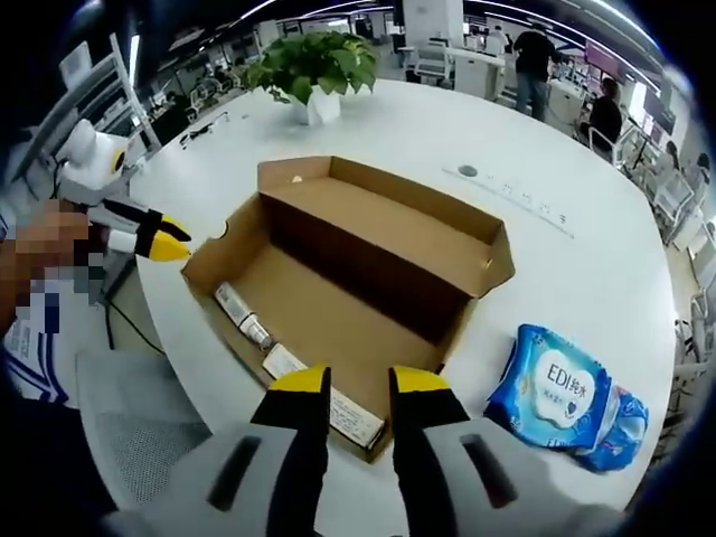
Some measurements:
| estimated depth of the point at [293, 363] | 188 millimetres. |
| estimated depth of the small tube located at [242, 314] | 255 millimetres. |
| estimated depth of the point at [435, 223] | 310 millimetres. |
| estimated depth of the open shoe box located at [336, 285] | 293 millimetres. |
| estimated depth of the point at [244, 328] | 246 millimetres. |
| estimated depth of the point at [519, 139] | 472 millimetres. |
